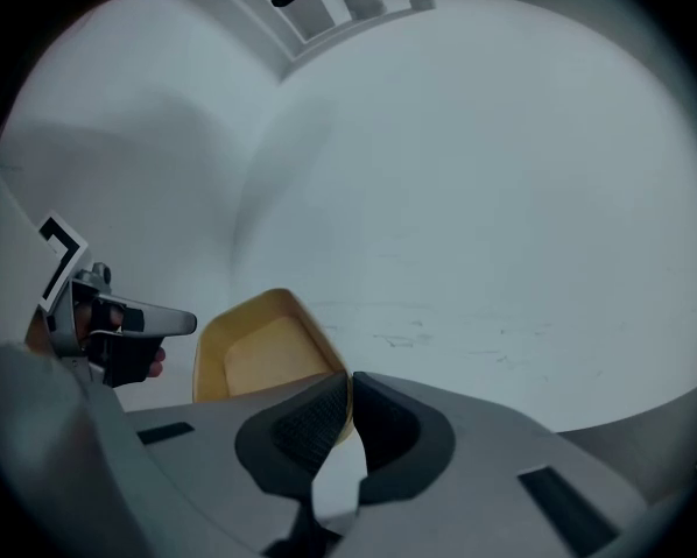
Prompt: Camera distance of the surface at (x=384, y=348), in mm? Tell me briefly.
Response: The camera is separated from the surface at (x=384, y=348) by 240 millimetres.

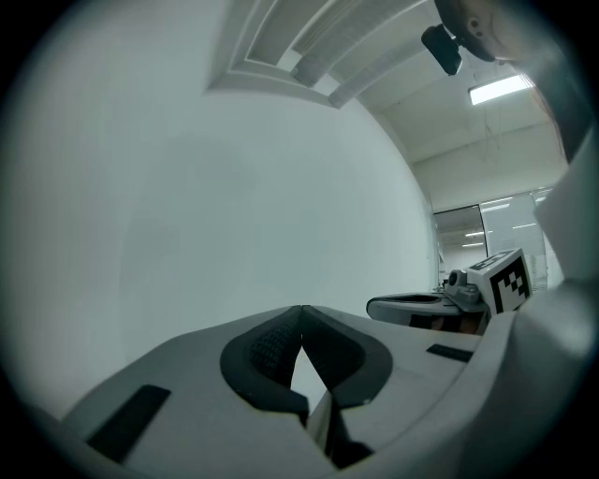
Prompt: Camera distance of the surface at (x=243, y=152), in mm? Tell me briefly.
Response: The camera is separated from the surface at (x=243, y=152) by 325 millimetres.

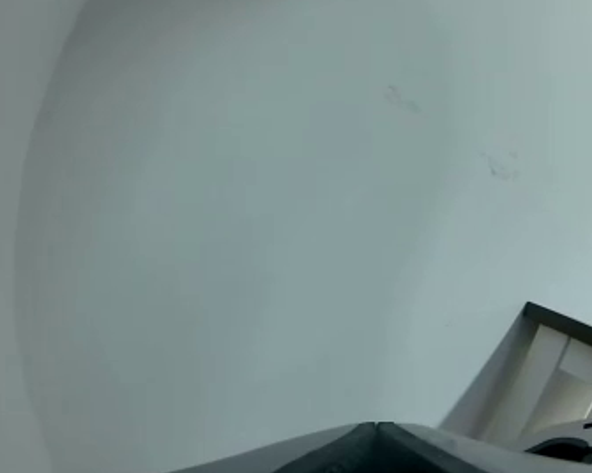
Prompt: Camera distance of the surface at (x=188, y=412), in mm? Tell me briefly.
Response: The camera is separated from the surface at (x=188, y=412) by 203 millimetres.

